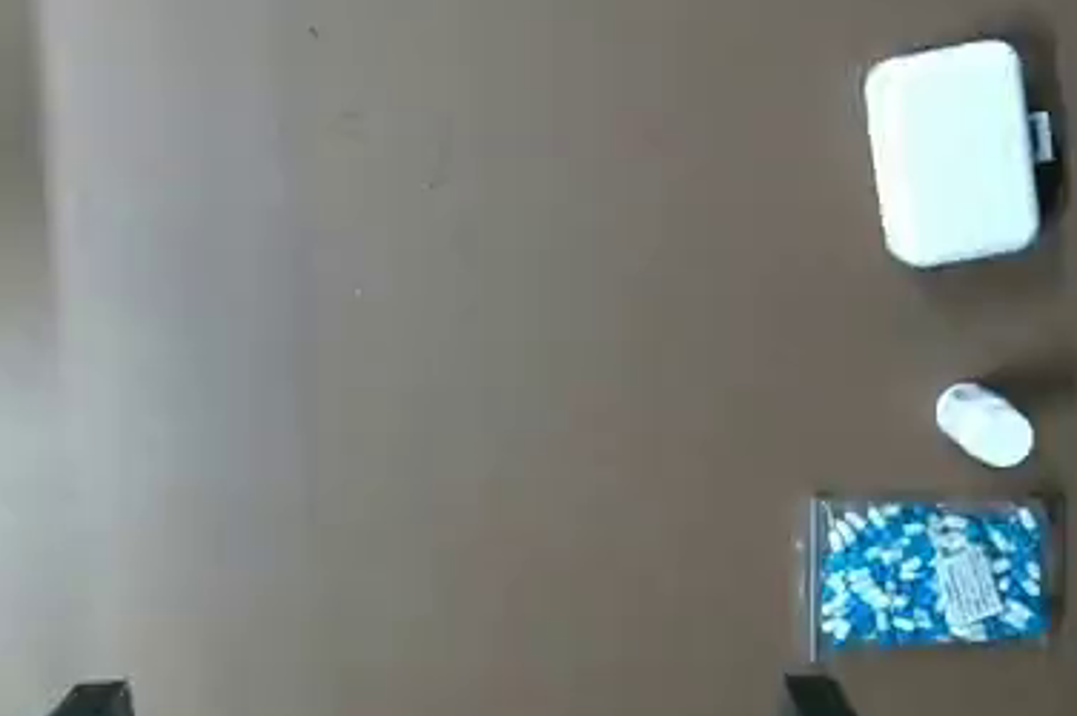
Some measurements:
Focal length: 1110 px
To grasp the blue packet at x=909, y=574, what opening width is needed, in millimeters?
81 millimeters
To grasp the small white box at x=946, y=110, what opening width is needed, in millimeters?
78 millimeters
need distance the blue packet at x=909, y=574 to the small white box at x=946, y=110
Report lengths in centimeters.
25.8 centimeters
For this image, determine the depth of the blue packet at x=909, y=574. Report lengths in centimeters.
62.2 centimeters
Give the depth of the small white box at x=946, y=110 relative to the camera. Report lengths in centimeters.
56.0 centimeters
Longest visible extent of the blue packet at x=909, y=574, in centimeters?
13.6 centimeters
